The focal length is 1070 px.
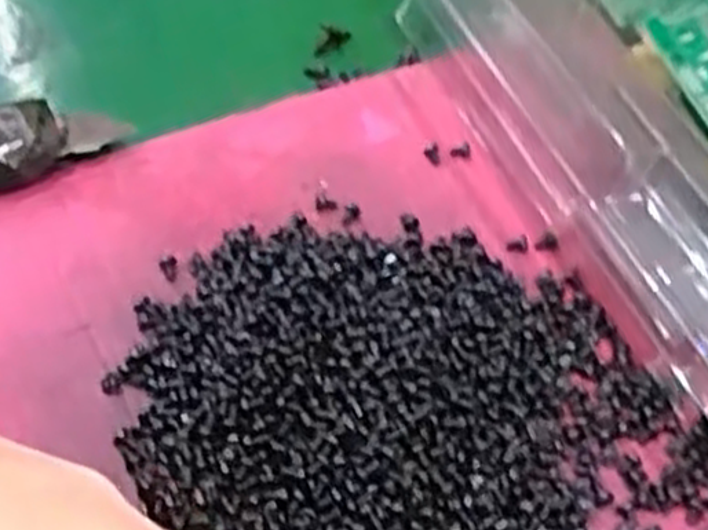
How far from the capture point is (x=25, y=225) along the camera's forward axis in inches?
11.92

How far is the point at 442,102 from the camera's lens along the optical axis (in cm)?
34.6

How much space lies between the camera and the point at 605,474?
273 mm

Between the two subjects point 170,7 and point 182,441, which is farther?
point 170,7

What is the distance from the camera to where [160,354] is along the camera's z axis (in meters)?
0.277

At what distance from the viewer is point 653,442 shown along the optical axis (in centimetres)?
28.0

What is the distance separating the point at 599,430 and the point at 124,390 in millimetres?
125

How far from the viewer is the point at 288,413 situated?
0.869 feet

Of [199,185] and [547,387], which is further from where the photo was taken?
[199,185]

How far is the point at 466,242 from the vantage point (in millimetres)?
310

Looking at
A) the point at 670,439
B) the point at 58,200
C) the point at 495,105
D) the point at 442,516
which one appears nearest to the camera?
the point at 442,516

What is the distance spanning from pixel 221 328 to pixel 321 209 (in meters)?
0.056

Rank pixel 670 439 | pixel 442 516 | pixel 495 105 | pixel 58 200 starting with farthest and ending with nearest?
pixel 495 105 → pixel 58 200 → pixel 670 439 → pixel 442 516

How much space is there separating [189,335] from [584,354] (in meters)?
0.107

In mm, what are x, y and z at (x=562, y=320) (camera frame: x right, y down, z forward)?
(58, 15, 298)

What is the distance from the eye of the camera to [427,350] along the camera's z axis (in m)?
0.277

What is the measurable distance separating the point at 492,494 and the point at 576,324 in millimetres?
62

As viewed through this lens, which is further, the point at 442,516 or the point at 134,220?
the point at 134,220

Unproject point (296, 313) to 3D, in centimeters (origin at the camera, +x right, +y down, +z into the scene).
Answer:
(-1.5, 1.3, 27.8)

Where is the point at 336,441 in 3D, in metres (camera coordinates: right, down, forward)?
(-0.004, 0.043, 0.258)

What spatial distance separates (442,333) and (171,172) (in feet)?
0.317

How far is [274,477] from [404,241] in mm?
85

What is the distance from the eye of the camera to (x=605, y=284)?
30.8 cm
